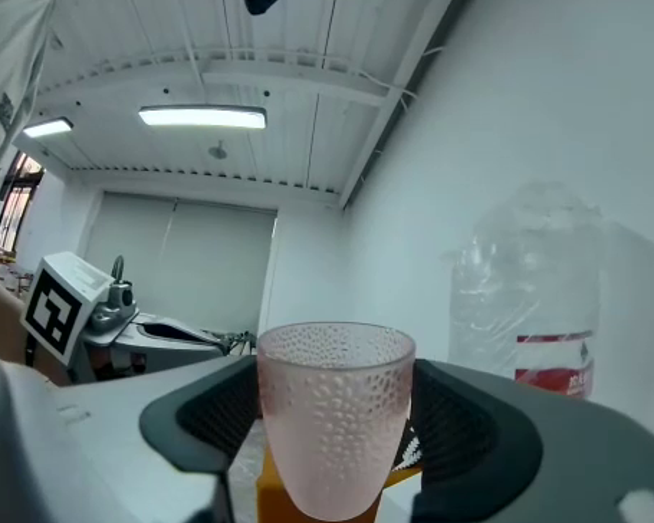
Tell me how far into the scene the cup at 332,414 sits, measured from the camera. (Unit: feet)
0.2 ft
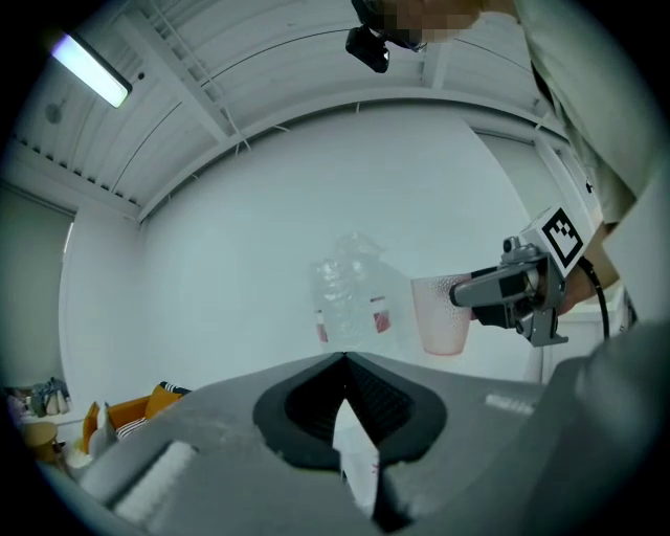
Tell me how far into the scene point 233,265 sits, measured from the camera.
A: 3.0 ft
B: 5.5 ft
A: 3.0 ft
